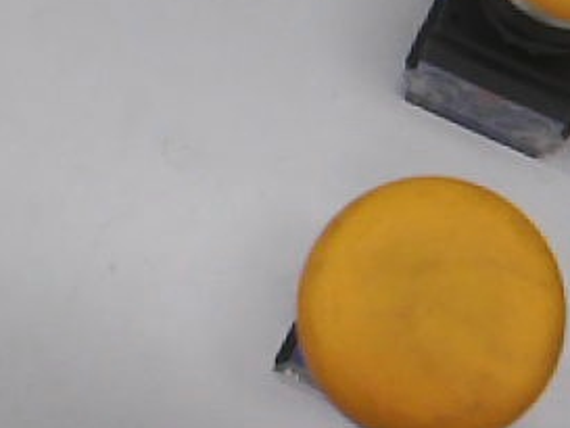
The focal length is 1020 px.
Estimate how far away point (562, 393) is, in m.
0.215
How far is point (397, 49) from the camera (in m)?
0.225
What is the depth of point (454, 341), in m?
0.140
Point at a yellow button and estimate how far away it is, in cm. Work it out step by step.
Position in the image: (431, 284)
Opposite edges: (299, 313), (564, 313)
Size in the image = 564 - 299 = 265 px
True size ~ 3.7 cm
Depth = focal length * true size / size in the image = 1020 * 3.7 / 265 = 14.2 cm
